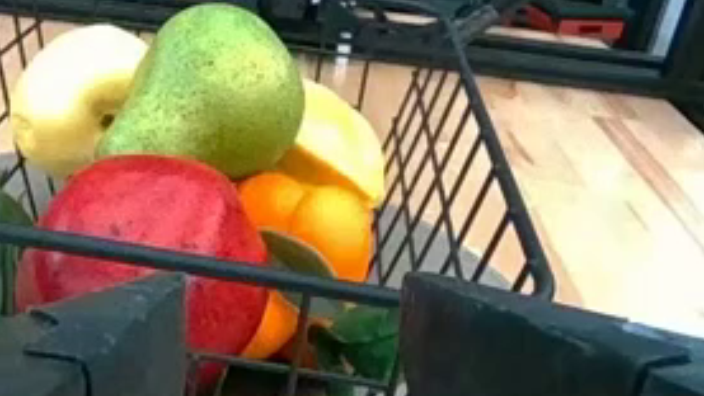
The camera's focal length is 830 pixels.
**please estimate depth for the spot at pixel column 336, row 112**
About 17 in

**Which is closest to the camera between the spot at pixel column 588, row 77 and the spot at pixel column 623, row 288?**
The spot at pixel column 623, row 288

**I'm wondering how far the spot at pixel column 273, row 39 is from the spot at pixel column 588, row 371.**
About 12 in

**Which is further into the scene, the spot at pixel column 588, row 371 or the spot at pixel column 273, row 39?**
The spot at pixel column 273, row 39

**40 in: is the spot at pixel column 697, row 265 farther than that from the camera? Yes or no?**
No

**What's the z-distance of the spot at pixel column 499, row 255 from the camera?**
About 20 in

